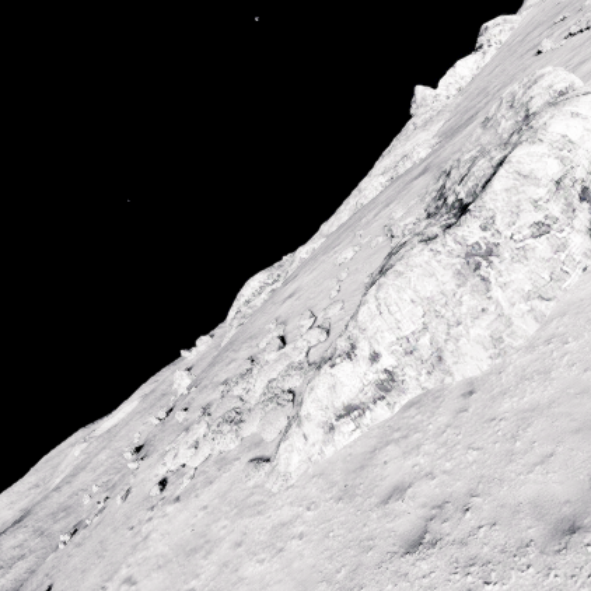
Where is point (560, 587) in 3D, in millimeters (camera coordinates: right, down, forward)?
(2977, 3241, 4987)

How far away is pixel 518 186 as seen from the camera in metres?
8.80

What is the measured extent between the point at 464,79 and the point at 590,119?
2501 cm

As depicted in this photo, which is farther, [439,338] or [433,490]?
[439,338]

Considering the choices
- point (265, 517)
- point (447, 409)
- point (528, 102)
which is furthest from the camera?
point (528, 102)

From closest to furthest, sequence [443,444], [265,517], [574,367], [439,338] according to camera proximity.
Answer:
[574,367] < [443,444] < [439,338] < [265,517]

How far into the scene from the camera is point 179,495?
1357cm

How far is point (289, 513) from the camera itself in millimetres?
9510

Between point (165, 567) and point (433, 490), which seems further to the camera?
point (165, 567)

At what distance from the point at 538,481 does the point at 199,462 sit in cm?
1012

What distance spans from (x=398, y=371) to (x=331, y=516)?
122 inches

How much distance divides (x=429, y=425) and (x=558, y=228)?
4.67m

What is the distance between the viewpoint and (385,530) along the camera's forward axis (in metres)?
7.42

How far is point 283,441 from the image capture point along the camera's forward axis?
1077 centimetres

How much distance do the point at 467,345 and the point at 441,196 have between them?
6.90 m

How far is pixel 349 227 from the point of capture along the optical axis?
73.0 feet

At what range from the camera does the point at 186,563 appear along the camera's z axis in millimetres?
10763

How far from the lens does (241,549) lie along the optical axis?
9.72 m

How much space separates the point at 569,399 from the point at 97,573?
45.4 ft

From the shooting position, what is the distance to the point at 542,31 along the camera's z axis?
78.4 ft

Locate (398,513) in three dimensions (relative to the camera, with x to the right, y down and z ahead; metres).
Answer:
(1.73, 3.57, 7.50)

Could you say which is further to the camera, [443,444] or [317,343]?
[317,343]

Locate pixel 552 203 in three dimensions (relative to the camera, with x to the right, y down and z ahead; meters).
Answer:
(5.21, -1.86, 8.60)
